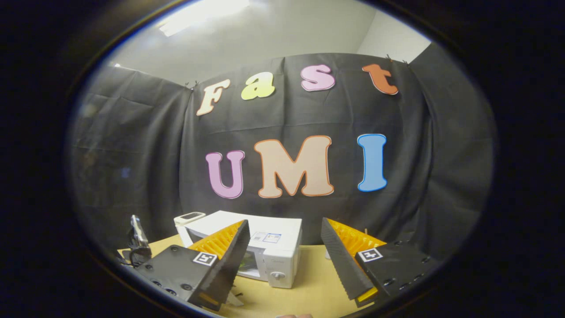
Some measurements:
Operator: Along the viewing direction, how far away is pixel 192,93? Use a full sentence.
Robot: From where the picture was taken, pixel 192,93 is about 33.2 in away.
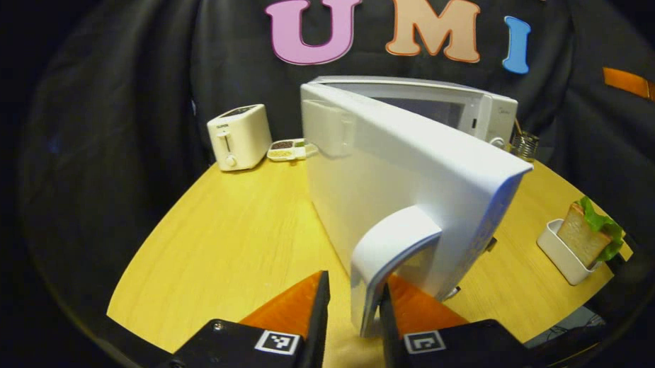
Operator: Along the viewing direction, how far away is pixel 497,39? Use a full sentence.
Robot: From where the picture was taken, pixel 497,39 is about 18.4 in away.
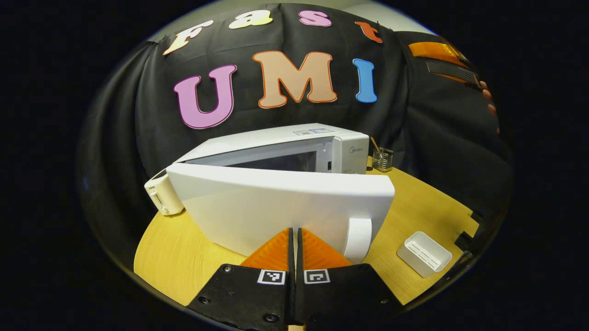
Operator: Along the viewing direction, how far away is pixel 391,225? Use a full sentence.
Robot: From where the picture was taken, pixel 391,225 is about 12.1 in away.
